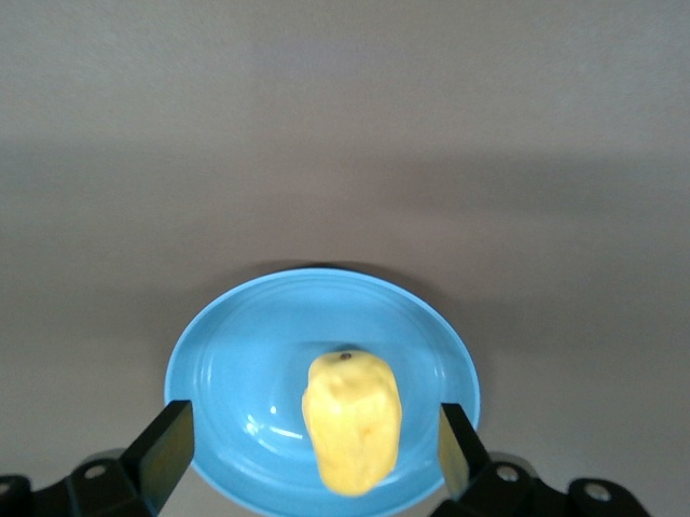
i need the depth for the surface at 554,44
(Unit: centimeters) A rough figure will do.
About 21 cm

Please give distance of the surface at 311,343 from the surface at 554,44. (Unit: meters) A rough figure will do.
About 0.21 m

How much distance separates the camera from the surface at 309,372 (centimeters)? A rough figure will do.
About 25 cm

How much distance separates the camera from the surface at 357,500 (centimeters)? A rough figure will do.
About 30 cm

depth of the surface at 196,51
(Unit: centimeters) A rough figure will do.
About 21 cm

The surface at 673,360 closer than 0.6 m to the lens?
Yep

